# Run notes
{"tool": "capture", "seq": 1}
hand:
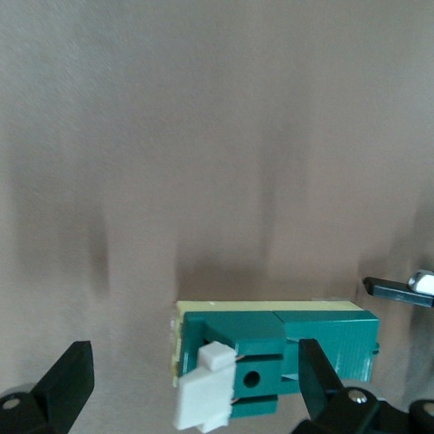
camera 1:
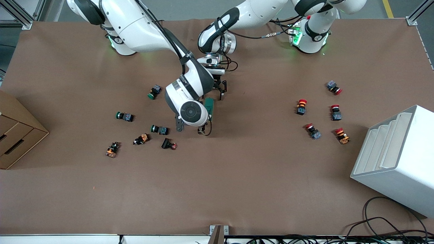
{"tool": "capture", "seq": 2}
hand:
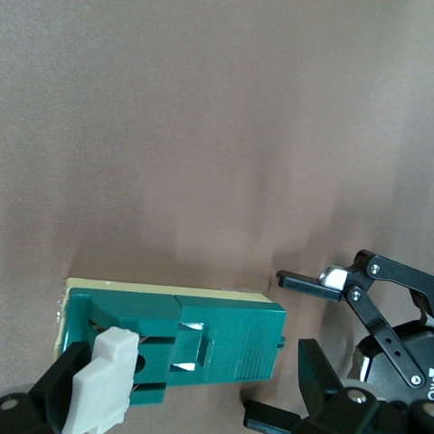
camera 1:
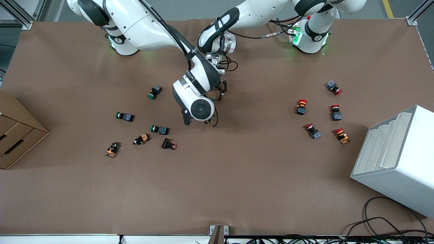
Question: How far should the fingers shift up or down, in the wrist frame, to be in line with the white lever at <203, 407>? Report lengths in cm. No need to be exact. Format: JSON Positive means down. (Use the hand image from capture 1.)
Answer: {"down_cm": 2}

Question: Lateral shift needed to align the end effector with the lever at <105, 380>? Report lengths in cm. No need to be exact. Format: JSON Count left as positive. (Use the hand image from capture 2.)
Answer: {"left_cm": 3}

